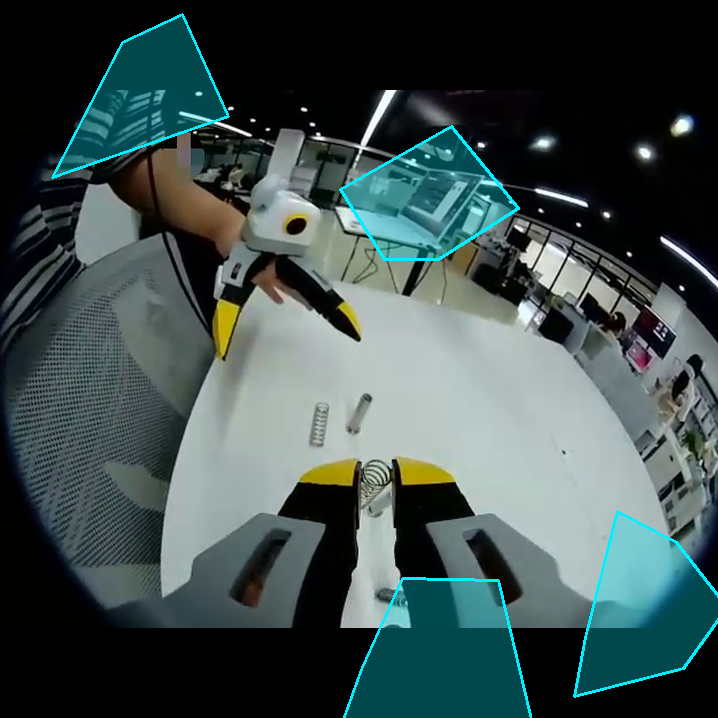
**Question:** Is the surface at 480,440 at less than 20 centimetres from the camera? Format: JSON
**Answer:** {"value": false}

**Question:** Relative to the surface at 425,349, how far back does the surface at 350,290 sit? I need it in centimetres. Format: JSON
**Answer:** {"value_cm": 11.9}

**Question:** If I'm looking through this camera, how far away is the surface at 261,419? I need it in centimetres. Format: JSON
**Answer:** {"value_cm": 24.8}

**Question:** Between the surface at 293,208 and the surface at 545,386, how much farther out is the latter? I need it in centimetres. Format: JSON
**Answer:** {"value_cm": 29.1}

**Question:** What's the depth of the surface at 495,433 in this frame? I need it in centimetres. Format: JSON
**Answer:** {"value_cm": 32.3}

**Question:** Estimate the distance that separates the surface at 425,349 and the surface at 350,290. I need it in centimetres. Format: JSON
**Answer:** {"value_cm": 24.1}

